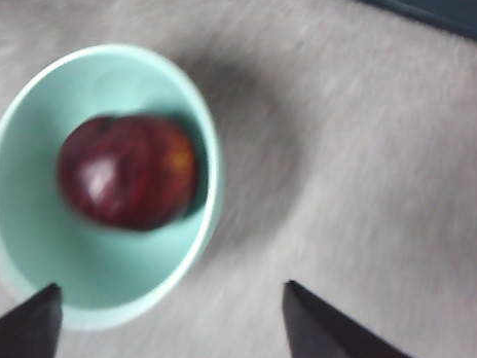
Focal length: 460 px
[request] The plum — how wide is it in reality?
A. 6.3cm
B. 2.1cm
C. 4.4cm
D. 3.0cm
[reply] A.
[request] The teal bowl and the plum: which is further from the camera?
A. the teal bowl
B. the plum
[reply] A.
